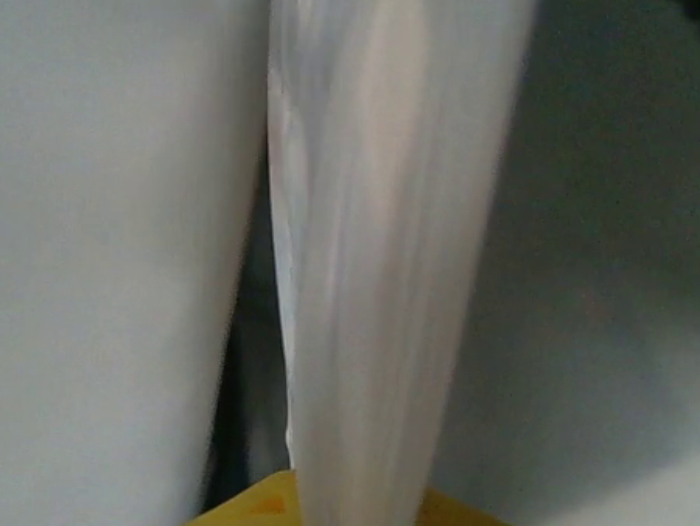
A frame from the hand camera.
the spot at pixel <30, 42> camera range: 16.3 cm.
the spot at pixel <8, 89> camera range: 16.4 cm.
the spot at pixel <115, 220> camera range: 17.2 cm.
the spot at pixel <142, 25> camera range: 16.3 cm.
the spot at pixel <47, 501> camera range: 18.2 cm.
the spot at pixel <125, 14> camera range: 16.3 cm.
